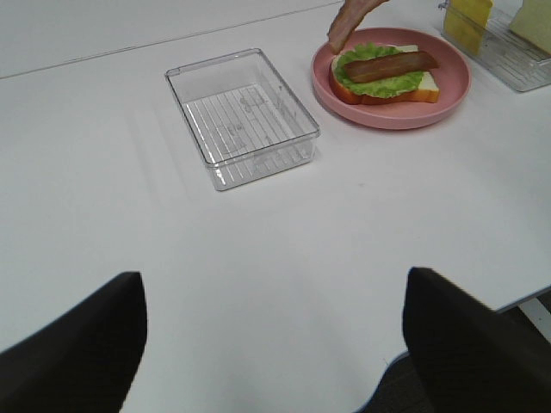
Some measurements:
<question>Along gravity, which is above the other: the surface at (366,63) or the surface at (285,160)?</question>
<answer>The surface at (366,63)</answer>
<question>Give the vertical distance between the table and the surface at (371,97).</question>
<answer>Roughly 2 cm</answer>
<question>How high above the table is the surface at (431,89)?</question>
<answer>Roughly 2 cm</answer>
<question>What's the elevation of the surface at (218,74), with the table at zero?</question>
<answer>Roughly 3 cm</answer>
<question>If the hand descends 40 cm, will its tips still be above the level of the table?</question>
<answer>Nope</answer>
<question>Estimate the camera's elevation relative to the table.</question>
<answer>Roughly 36 cm</answer>
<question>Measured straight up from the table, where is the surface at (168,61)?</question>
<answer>Roughly 0 cm</answer>
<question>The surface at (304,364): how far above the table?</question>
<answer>Roughly 0 cm</answer>
